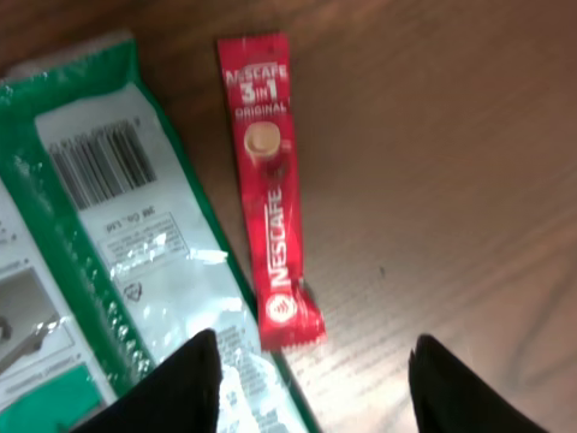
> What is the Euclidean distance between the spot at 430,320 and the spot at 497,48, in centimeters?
roughly 15.8 cm
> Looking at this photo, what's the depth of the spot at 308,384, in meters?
Roughly 0.213 m from the viewpoint.
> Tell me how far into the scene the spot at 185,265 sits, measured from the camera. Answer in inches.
Depth: 7.5 in.
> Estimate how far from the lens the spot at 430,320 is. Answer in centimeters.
The depth is 21.7 cm.
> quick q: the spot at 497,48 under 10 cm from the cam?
No.
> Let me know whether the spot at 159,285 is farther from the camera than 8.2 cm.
Yes.
